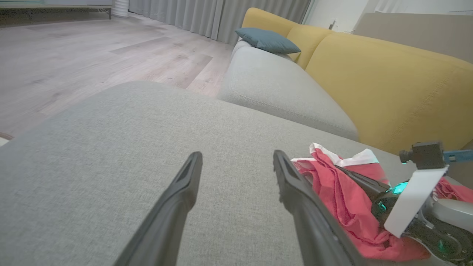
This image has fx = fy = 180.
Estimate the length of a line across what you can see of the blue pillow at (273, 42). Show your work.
True size ≈ 65.5 cm
Endpoints: (236, 29), (300, 52)
Size in pixels = sqrt((300 - 236)^2 + (52 - 29)^2) = 68 px
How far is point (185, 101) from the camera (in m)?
0.386
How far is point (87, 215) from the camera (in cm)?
16.3
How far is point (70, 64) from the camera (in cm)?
109.4
